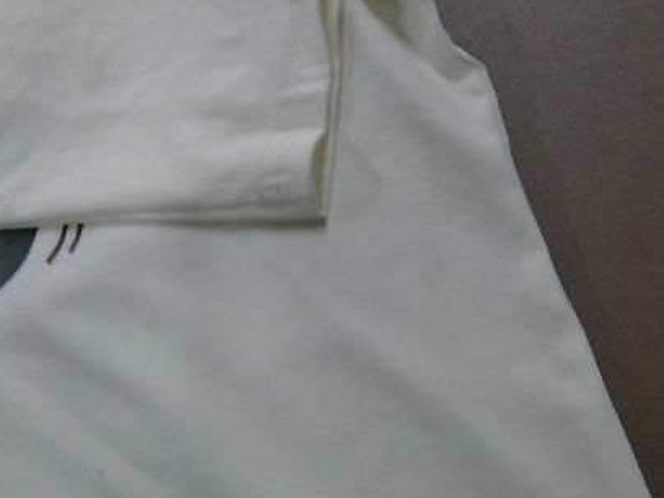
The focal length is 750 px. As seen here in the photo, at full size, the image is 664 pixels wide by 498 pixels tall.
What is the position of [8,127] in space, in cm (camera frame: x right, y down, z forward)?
(-12.1, -4.5, 28.6)

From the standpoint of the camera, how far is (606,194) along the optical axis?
21.7 cm

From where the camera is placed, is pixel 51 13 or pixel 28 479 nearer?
pixel 28 479

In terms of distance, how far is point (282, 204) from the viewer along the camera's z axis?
245 mm

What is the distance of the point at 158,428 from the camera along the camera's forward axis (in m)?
0.241

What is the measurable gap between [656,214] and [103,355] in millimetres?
180

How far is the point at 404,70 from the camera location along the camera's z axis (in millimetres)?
243

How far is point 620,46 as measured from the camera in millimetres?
226

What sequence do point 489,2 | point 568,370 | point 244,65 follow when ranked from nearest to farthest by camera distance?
point 568,370 → point 489,2 → point 244,65

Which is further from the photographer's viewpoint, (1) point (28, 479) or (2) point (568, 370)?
(1) point (28, 479)

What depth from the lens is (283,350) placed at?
235 mm

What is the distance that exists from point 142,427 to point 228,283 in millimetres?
54

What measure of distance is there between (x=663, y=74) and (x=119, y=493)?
21.0 centimetres

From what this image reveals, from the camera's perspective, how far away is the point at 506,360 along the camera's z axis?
21.3cm

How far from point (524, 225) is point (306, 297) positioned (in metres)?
0.070

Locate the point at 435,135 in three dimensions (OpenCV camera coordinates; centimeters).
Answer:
(3.2, -3.5, 23.6)

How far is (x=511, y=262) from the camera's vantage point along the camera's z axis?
8.65 inches

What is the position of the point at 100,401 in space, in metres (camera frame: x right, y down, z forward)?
(-0.077, 0.051, 0.250)

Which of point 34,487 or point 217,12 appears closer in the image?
point 34,487

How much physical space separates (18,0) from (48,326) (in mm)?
123

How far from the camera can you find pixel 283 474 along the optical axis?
0.225 metres

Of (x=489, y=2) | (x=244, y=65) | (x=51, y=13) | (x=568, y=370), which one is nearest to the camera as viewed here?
(x=568, y=370)

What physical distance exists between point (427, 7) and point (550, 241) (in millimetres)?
86
